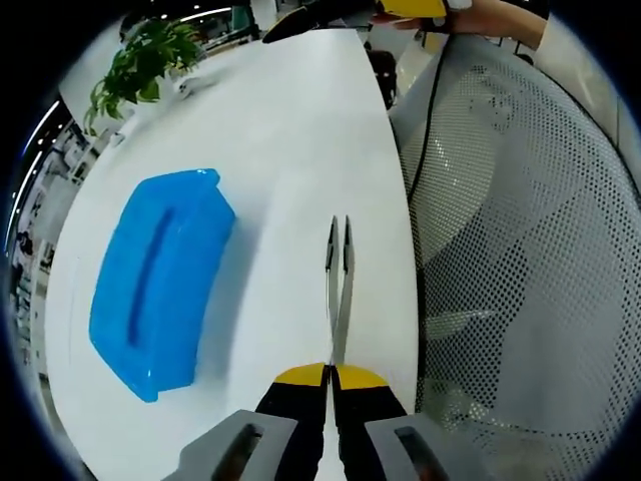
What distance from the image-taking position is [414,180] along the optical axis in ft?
0.651

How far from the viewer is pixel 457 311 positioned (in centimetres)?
14.0

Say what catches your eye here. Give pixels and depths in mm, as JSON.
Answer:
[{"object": "tweezers", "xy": [330, 258], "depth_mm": 152}]

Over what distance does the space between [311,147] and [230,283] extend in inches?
6.11

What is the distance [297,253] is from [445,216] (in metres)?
0.129

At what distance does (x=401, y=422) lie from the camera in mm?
51

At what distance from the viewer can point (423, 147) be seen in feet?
0.619

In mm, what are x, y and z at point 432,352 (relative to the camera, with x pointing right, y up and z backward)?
(83, -76, -150)

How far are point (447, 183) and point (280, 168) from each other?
15.9cm

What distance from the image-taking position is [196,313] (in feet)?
0.422

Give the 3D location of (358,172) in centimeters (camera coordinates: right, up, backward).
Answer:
(2.4, 8.1, -18.2)

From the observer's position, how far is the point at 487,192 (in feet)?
0.423

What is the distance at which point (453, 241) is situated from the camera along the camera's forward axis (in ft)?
0.508

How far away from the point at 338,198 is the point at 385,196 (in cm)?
4.0

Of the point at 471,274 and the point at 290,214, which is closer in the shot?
the point at 471,274

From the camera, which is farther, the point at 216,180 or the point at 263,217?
the point at 263,217

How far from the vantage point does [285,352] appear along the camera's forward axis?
130 mm

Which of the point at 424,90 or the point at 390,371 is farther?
the point at 424,90
